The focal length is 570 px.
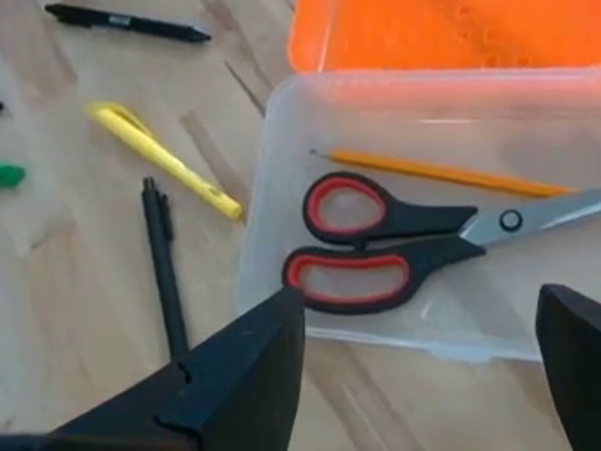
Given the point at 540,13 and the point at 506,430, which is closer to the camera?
the point at 506,430

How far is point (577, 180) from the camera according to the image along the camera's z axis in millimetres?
266

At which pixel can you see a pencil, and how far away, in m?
(526, 184), 0.271 m

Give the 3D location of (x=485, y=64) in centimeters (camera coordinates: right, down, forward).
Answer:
(10.2, -8.9, 30.4)

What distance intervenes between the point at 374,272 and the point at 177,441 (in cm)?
23.4

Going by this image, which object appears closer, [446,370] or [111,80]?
[446,370]

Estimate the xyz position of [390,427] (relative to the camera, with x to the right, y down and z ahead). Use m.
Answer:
(0.042, 0.094, 0.265)

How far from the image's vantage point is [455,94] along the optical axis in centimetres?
29.0

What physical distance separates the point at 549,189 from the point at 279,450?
0.224 m

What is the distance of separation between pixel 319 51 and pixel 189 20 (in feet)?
0.344

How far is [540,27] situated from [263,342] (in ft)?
0.934

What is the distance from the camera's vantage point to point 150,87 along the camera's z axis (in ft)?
1.256

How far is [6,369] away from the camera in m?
0.351

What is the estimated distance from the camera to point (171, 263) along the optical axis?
1.094 feet

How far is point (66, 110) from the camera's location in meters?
0.401

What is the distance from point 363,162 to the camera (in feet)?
1.001

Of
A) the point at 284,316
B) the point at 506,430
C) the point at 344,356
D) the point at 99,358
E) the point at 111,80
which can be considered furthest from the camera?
the point at 111,80

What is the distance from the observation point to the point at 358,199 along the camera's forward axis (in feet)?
0.985
